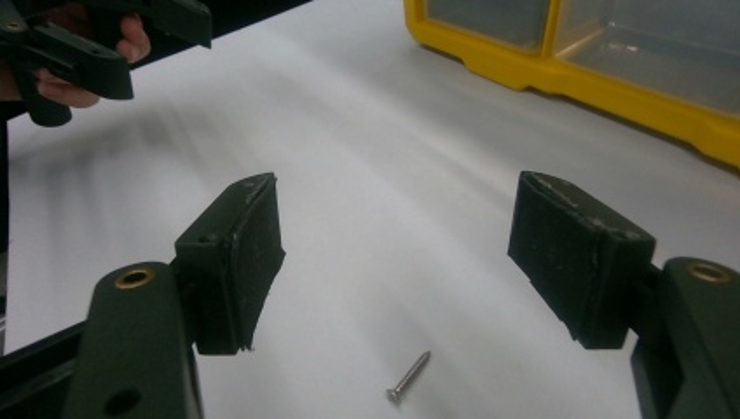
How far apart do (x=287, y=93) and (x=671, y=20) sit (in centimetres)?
26.2

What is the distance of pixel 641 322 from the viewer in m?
0.070

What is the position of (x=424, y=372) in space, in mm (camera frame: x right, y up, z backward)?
(22, -65, -151)

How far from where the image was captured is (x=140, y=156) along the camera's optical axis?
0.972ft

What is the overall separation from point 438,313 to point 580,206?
0.099 metres

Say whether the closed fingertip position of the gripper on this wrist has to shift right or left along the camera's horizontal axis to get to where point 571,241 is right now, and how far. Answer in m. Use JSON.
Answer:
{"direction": "right", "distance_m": 0.034}

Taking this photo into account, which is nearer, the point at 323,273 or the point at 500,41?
the point at 323,273

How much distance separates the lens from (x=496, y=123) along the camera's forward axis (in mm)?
255

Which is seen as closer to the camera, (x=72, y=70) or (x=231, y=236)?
(x=231, y=236)

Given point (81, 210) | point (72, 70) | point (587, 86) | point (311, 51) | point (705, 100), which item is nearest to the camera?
point (72, 70)

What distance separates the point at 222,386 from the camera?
16.2 centimetres

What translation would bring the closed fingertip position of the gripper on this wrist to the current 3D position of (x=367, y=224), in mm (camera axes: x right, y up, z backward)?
(-10, -2, -99)

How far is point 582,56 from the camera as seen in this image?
23.4cm

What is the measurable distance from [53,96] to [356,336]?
0.246 meters

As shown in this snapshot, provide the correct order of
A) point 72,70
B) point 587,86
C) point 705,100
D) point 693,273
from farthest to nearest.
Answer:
1. point 587,86
2. point 705,100
3. point 72,70
4. point 693,273

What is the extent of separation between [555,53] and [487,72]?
0.172 feet

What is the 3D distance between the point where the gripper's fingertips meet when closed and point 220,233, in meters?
0.054

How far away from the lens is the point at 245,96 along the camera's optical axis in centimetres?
33.5

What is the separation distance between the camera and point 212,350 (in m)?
0.077

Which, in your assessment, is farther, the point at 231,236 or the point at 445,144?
the point at 445,144

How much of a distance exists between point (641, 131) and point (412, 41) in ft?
0.701

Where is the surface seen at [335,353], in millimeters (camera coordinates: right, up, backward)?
(-14, -62, -163)

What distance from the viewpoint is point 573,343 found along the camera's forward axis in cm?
15.0

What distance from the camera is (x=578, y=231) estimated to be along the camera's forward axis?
7.8cm

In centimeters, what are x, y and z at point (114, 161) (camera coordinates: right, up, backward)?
(-20.1, 3.8, -29.7)

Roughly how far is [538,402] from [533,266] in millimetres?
73

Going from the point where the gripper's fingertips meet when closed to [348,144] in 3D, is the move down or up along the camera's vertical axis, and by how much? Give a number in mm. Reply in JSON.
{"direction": "up", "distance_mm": 52}
